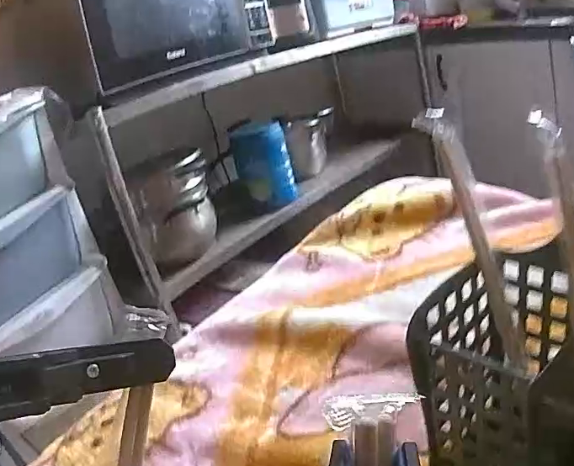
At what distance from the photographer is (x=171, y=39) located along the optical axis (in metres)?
0.975

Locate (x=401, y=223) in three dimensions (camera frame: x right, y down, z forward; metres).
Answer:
(0.133, -0.013, 0.597)

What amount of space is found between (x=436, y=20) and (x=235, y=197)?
885mm

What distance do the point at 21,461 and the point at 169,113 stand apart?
96.1 cm

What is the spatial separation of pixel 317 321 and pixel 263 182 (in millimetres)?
779

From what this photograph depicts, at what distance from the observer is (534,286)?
241mm

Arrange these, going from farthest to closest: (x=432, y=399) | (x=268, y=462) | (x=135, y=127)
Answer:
(x=135, y=127), (x=268, y=462), (x=432, y=399)

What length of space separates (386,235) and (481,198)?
0.127m

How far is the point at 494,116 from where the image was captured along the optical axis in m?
1.582

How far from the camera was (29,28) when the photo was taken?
0.962 meters

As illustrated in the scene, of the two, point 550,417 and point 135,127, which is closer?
point 550,417

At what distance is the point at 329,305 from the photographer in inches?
18.63

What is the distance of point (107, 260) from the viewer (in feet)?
3.119

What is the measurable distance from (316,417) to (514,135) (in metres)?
1.486

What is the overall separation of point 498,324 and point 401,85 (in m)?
1.611

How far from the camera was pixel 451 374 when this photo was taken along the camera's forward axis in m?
0.213

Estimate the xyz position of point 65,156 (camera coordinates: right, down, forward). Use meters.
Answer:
(-0.422, -0.159, 0.914)

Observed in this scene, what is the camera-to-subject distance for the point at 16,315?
81.3 centimetres

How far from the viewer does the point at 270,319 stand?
471mm

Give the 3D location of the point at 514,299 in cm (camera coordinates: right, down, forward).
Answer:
(12.2, 3.3, 25.7)

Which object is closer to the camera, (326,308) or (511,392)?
(511,392)

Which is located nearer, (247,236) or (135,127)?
(247,236)

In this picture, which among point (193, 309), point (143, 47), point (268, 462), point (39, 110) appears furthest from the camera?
point (193, 309)
